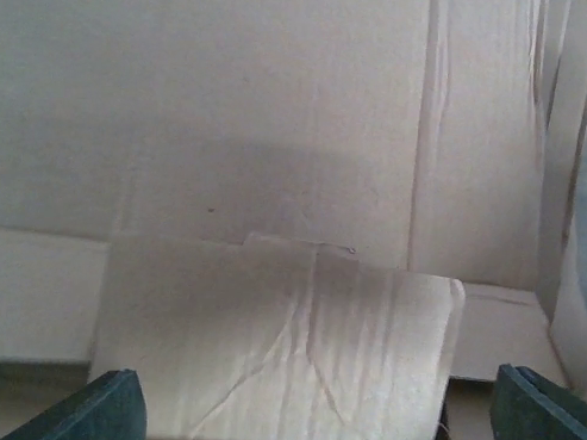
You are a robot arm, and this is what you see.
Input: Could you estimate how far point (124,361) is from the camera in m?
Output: Roughly 0.101m
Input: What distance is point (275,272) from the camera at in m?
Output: Roughly 0.108m
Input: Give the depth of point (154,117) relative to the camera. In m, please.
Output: Roughly 0.130m
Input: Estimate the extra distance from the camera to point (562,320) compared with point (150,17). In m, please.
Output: Roughly 0.110m
